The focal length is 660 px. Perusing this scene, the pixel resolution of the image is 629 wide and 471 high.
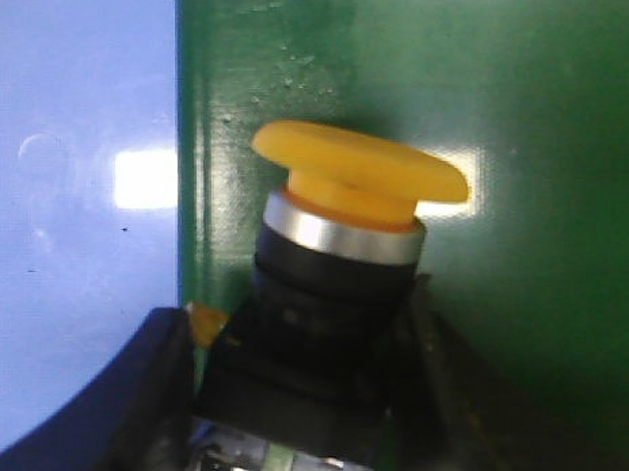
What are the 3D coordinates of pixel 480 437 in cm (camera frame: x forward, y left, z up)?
(7.9, -1.9, -2.3)

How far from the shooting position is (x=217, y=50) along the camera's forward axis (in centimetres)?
15.5

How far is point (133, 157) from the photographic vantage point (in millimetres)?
223

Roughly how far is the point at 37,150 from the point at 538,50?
16.3 cm

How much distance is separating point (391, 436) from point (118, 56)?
151 millimetres

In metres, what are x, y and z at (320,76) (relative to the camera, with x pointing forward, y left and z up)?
(0.155, -0.001, 0.038)

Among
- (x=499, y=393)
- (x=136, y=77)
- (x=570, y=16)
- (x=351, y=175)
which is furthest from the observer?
(x=136, y=77)

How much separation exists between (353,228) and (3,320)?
165 millimetres

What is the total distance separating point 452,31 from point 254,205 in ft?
0.202

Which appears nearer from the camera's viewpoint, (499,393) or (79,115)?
(499,393)

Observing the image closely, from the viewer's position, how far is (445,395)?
0.090 meters

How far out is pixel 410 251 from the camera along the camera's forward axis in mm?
118

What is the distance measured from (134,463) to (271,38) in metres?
0.104

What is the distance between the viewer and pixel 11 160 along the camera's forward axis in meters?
0.224

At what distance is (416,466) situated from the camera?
10.2 cm

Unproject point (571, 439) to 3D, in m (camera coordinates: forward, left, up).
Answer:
(0.080, -0.030, -0.023)

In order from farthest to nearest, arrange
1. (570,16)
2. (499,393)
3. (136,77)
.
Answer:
(136,77) → (570,16) → (499,393)

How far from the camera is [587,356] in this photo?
16.0 cm

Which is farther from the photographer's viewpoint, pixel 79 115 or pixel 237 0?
pixel 79 115

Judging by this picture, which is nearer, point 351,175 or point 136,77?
point 351,175

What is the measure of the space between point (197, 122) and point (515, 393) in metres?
0.100

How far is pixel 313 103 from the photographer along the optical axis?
15.6 centimetres

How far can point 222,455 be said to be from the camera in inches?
4.54
